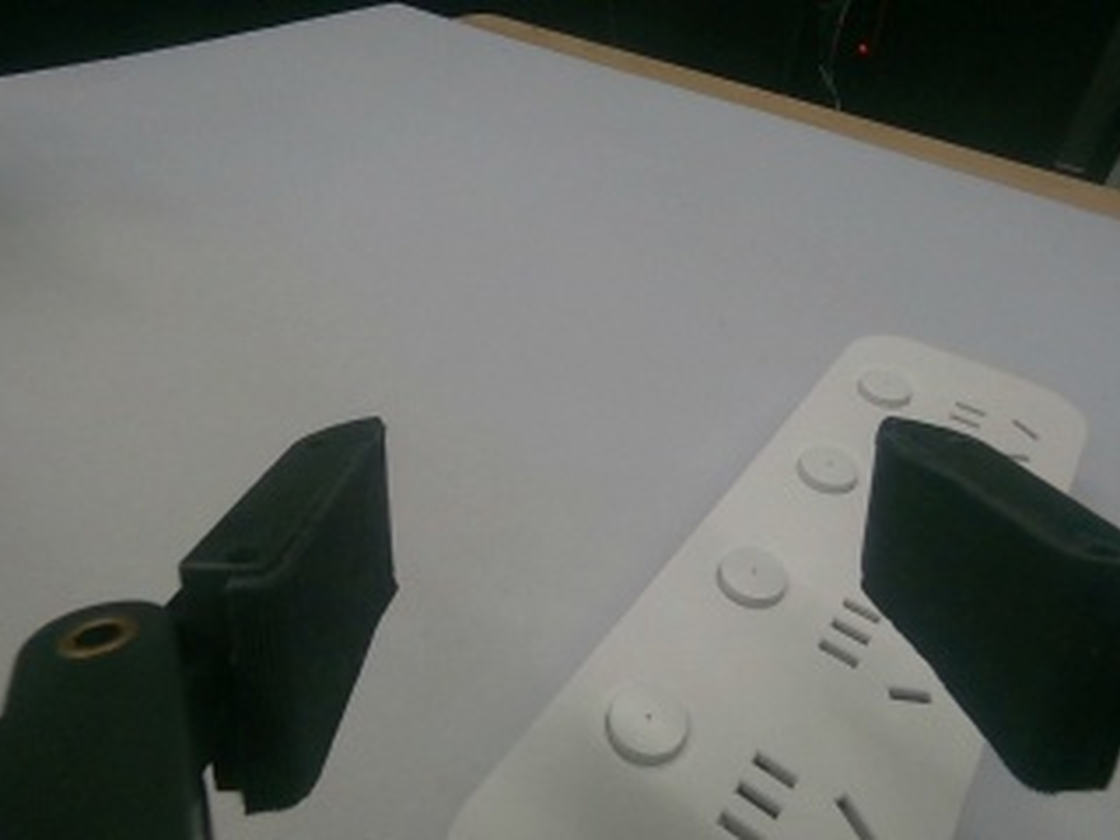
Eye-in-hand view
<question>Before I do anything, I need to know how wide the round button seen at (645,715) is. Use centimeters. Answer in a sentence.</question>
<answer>The round button seen at (645,715) has a width of 1.4 centimeters.</answer>
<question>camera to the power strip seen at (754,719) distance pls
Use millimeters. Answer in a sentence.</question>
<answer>In camera coordinates, the power strip seen at (754,719) has a depth of 136 millimeters.</answer>
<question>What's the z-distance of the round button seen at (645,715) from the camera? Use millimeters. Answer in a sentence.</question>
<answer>The range from the camera to the round button seen at (645,715) is 135 millimeters.</answer>
